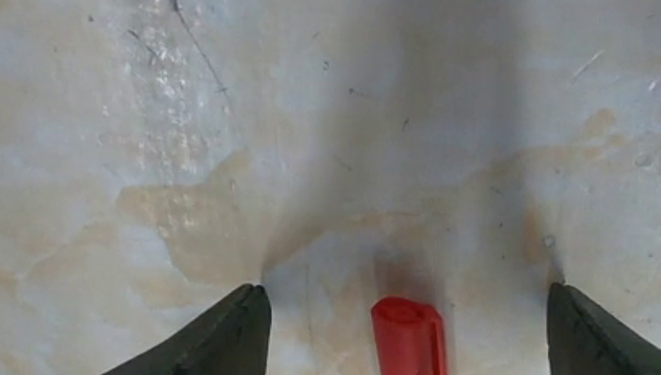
| the spot at pixel <656, 77> depth (from camera) (centimeters) | 12.4 |
| the spot at pixel <432, 284> depth estimate (centimeters) | 15.0 |
| the spot at pixel <220, 333> → the spot at pixel <408, 275> length (centimeters) | 4.8 |
| the spot at pixel <408, 275> depth from viewpoint (centimeters) | 15.0 |
| depth of the spot at pixel <359, 251> (centimeters) | 14.9 |
| the spot at pixel <187, 41> z distance from camera (centimeters) | 13.7 |
| depth to the spot at pixel <220, 333> (centimeters) | 11.8 |
